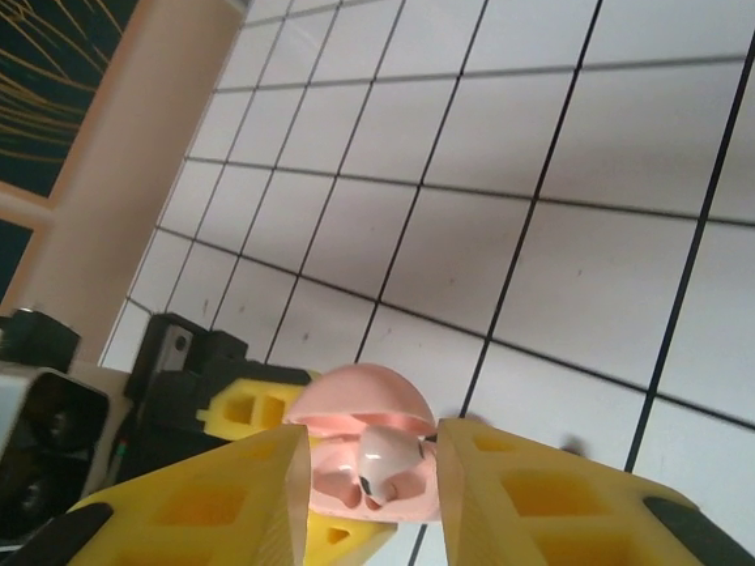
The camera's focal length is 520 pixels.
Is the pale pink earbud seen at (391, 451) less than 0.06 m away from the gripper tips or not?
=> Yes.
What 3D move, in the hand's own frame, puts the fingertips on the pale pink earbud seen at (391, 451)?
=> 0.005 m to the right, then 0.026 m down, then 0.023 m forward.
